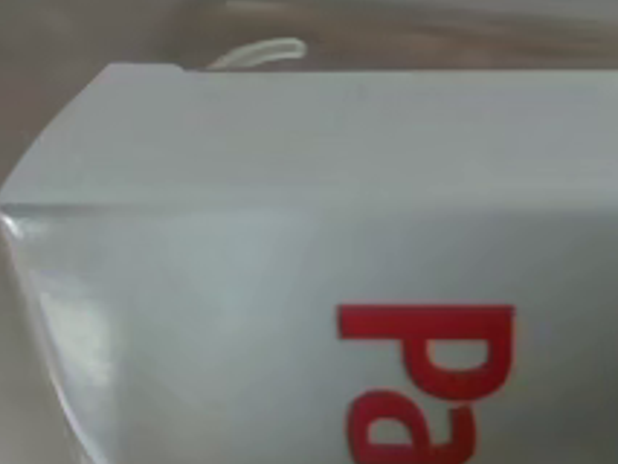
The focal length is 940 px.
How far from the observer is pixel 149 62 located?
0.168 metres

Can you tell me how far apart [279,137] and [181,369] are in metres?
0.017

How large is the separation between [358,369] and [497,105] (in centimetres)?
2.0

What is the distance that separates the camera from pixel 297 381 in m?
0.063

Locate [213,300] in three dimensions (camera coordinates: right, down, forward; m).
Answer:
(-0.006, 0.004, 0.061)

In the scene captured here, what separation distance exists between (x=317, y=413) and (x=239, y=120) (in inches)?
0.82

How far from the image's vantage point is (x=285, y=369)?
2.48 inches

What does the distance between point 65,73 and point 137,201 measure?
0.120 metres

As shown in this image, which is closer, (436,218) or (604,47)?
(436,218)

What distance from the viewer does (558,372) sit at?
0.196 ft

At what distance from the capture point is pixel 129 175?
6.2cm

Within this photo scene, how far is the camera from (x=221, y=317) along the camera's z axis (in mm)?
62

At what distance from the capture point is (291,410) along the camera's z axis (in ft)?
0.211

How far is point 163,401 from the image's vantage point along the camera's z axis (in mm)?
66

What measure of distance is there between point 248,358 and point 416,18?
4.14 inches

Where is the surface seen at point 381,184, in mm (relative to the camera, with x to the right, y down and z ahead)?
(5, -3, 58)

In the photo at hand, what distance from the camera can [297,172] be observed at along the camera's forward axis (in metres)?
0.060

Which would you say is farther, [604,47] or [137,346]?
[604,47]

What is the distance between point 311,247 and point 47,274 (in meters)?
0.017

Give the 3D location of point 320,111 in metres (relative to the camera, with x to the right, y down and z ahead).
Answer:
(0.001, -0.008, 0.066)
